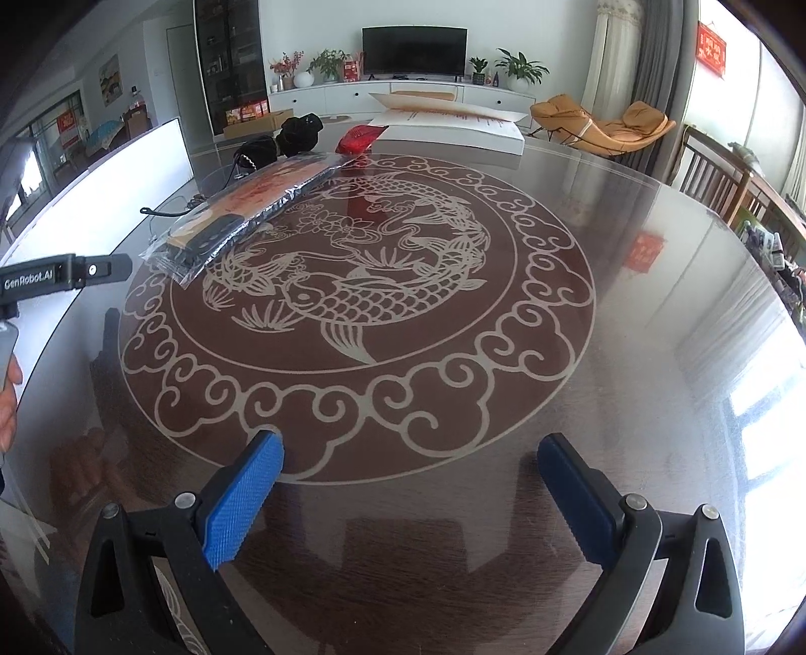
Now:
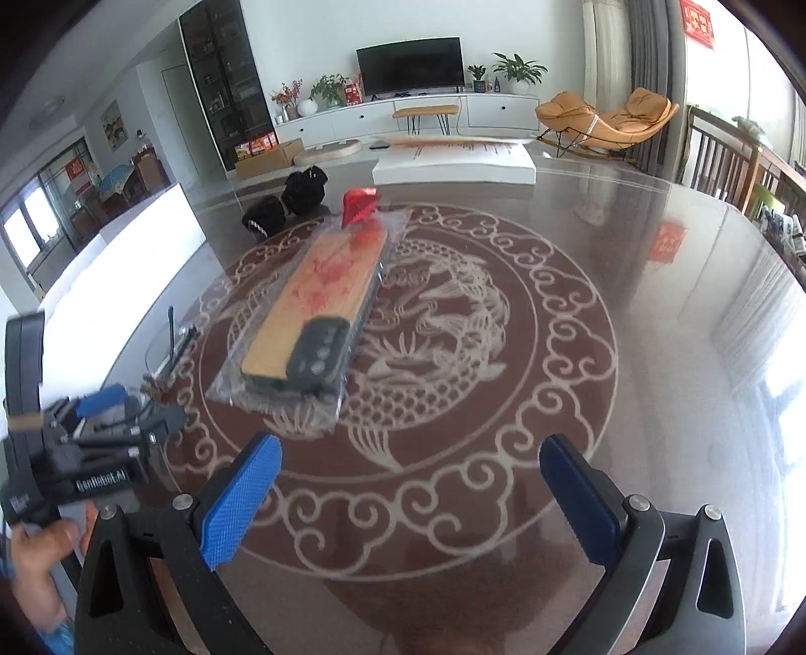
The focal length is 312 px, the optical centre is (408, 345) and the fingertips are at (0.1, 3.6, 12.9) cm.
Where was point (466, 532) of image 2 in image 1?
[443, 432]
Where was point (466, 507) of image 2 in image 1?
[443, 405]
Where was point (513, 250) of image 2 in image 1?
[496, 198]
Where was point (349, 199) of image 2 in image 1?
[346, 135]
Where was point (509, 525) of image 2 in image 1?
[491, 428]
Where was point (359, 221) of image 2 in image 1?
[352, 155]
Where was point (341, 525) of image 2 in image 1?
[303, 423]
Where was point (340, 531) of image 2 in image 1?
[301, 430]
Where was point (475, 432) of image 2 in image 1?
[454, 334]
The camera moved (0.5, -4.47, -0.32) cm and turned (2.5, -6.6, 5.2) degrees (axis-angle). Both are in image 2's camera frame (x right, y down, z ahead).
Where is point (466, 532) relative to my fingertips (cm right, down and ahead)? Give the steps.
In image 1: (443, 432)
Lens distortion: too large to triangulate
Estimated depth: about 11.7 cm
Right of the camera: about 2.5 cm
Down from the camera: about 8.2 cm
From the fingertips = (right, down, depth) - fingertips = (2.5, 8.2, 11.7) - (0.1, 3.6, 12.9) = (2.4, 4.6, -1.2) cm
Would closing now pinch that exact spot? no
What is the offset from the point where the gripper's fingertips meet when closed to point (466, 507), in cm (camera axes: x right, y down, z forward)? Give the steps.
In image 1: (443, 405)
Lens distortion: too large to triangulate
Estimated depth: about 12.5 cm
Right of the camera: about 2.6 cm
Down from the camera: about 7.3 cm
From the fingertips = (right, down, depth) - fingertips = (2.6, 7.3, 12.5) - (0.1, 3.6, 12.9) = (2.5, 3.7, -0.4) cm
Would closing now pinch that exact spot? no
